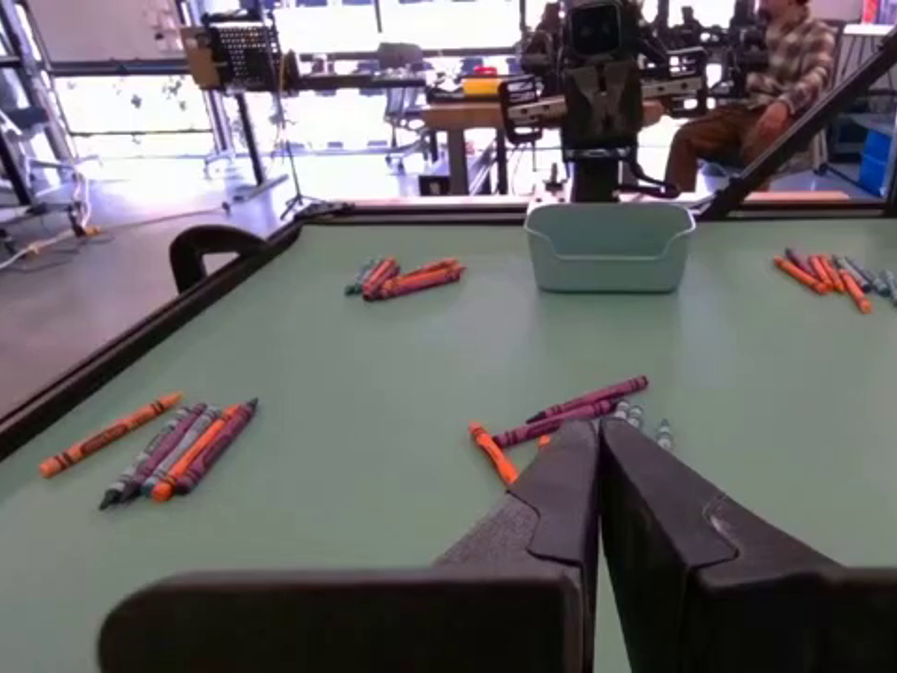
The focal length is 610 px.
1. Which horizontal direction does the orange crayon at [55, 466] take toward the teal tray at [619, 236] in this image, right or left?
Right.
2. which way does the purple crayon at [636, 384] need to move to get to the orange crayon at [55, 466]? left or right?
Left.
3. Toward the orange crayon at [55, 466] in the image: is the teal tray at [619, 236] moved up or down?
Down.
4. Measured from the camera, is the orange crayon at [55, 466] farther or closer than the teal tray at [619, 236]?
Closer.
